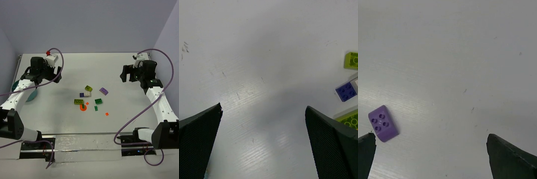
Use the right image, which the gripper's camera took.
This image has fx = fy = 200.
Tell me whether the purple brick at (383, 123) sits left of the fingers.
yes
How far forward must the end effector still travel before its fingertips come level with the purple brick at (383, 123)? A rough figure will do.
about 0.12 m
